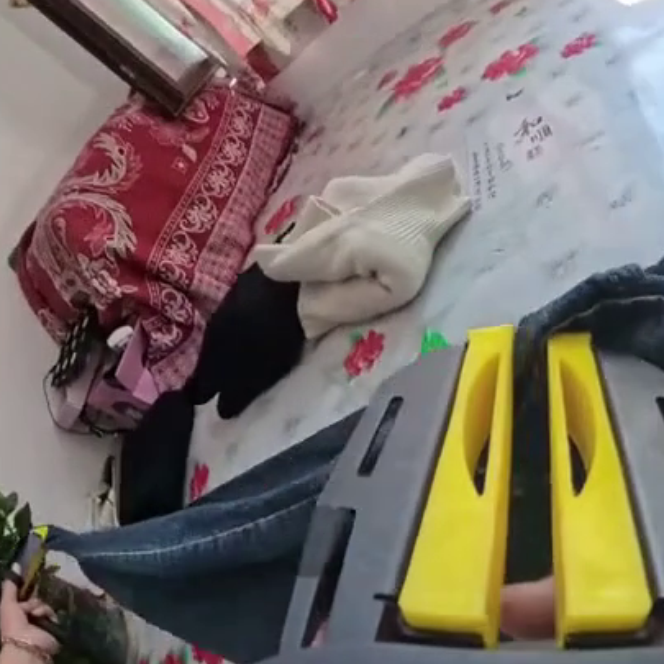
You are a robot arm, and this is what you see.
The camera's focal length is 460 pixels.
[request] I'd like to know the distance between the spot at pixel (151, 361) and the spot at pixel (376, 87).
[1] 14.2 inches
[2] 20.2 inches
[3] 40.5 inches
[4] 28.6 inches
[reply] 3
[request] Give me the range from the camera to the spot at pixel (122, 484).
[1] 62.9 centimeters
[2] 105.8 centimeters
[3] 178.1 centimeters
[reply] 2
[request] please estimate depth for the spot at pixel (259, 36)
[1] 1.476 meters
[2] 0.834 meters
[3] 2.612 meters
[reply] 1
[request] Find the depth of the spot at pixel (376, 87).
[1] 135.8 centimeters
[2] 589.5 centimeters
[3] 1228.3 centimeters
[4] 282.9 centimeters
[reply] 1
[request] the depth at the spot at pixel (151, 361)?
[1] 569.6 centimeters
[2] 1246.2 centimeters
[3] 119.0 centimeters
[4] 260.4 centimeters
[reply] 3
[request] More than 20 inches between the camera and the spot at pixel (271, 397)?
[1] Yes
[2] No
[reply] 1
